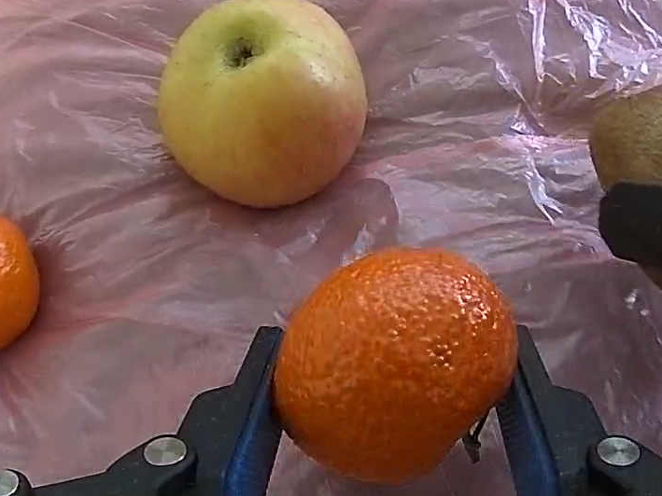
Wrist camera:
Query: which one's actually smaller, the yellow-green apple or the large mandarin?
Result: The large mandarin.
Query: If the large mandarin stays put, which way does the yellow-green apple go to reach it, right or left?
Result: Right.
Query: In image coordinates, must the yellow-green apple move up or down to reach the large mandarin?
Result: Down.
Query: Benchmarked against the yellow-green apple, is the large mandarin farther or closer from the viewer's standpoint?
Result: Closer.
